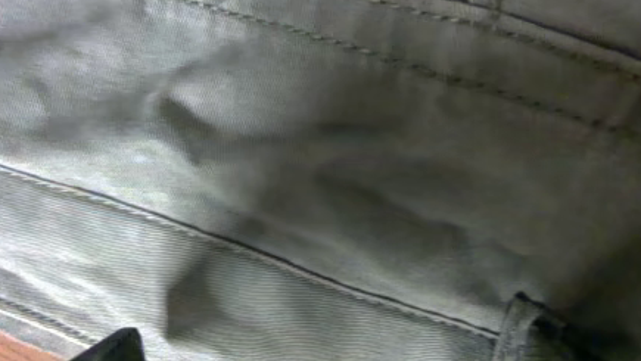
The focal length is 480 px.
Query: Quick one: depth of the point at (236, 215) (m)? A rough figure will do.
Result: 0.12 m.
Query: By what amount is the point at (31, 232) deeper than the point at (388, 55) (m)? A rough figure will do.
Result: 0.04 m.
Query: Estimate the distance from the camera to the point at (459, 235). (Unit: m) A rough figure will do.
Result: 0.11 m.
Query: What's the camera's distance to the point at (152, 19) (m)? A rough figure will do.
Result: 0.11 m.
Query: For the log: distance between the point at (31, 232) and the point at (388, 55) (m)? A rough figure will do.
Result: 0.11 m.
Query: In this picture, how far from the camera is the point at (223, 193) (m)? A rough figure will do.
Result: 0.12 m.
